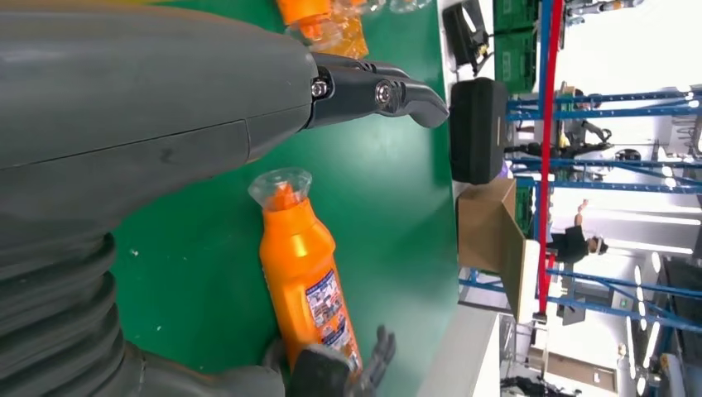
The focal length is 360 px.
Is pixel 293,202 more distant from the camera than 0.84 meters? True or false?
False.
